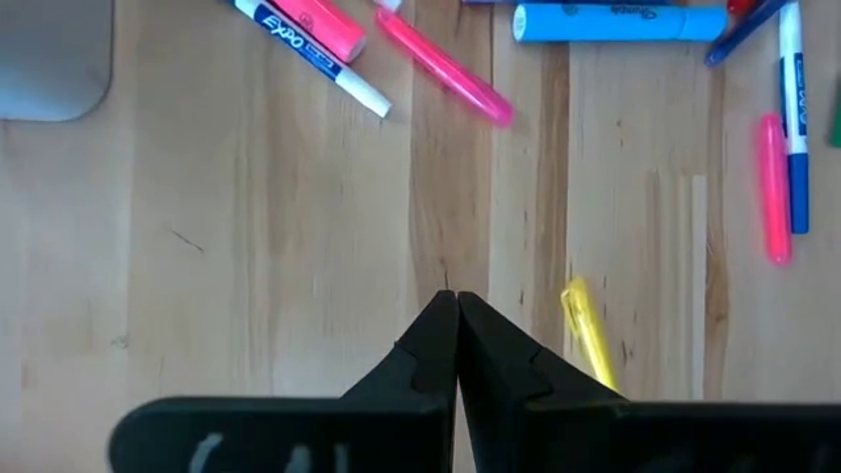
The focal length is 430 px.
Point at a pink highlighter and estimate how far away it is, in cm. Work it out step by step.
Position in the image: (772, 162)
Edges: (768, 115), (781, 264)
Size in pixels = sqrt((781 - 768)^2 + (264 - 115)^2) = 150 px
Real size: about 8.9 cm
Depth = focal length * real size / size in pixels = 430 * 8.9 / 150 = 25.5 cm
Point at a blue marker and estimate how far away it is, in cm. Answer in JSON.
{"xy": [547, 21], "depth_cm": 21.8}
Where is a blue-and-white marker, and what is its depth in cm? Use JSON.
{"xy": [793, 78], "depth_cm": 24.7}
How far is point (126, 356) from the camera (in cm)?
20.1
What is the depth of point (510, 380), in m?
0.065
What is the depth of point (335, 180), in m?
0.217
